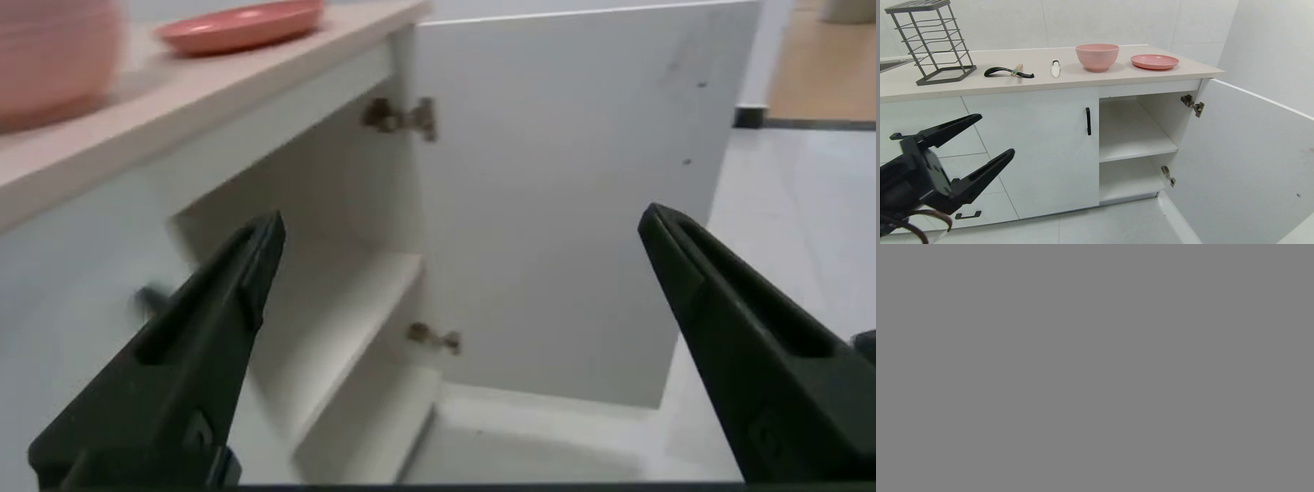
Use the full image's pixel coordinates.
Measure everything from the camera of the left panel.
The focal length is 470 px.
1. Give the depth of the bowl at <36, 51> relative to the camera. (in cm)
roughly 28.7 cm
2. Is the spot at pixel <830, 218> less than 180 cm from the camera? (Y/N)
Y
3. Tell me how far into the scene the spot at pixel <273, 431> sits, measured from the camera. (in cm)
roughly 45.4 cm
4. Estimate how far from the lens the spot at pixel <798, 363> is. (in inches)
roughly 3.1 in
